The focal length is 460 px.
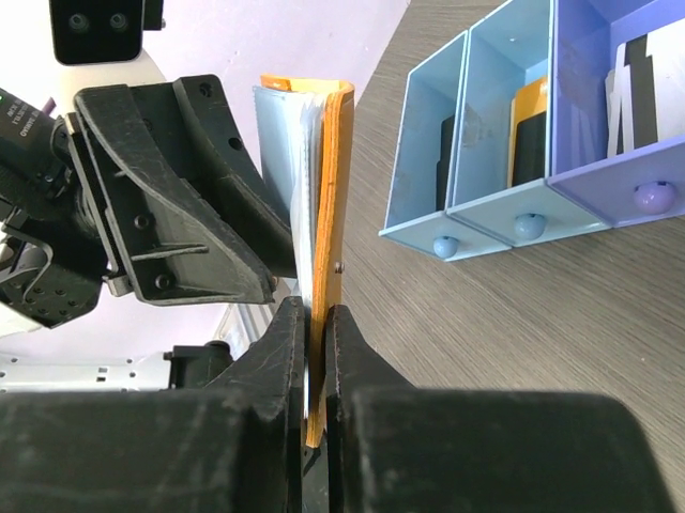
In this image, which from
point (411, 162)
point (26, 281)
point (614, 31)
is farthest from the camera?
point (411, 162)

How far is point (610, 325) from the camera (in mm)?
284

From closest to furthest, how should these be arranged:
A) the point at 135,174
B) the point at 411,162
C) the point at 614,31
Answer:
the point at 135,174
the point at 614,31
the point at 411,162

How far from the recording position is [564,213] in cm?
29.3

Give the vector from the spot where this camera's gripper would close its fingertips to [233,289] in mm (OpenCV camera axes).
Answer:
(-37, -4, 38)

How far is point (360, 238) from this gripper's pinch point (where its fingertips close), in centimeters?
40.0

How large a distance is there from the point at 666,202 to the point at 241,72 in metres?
0.566

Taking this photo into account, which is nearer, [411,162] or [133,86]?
[133,86]

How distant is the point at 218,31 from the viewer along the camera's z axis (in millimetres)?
622

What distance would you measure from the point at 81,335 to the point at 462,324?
2.157 ft

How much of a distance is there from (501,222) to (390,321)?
0.170 m

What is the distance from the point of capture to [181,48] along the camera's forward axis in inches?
24.20

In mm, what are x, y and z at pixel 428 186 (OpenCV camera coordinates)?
(76, -63, 416)

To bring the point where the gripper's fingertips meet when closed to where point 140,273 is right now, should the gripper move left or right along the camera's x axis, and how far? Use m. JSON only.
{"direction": "left", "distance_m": 0.083}

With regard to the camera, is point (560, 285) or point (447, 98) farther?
point (447, 98)

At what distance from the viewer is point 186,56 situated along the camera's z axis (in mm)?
620

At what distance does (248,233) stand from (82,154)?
0.088 meters

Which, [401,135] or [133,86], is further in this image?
[401,135]

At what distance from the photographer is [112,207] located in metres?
0.201

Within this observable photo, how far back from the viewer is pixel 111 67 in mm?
219

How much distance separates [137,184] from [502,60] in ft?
1.040

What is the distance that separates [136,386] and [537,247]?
397mm

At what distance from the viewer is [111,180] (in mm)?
199

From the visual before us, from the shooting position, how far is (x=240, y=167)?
0.205 metres

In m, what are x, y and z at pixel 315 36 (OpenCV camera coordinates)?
(-0.040, -0.319, 0.668)

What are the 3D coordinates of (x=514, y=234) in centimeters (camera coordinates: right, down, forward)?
(12.4, -1.6, 33.8)

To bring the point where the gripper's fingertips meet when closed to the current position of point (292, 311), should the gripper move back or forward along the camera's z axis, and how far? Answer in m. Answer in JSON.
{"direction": "back", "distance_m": 0.022}
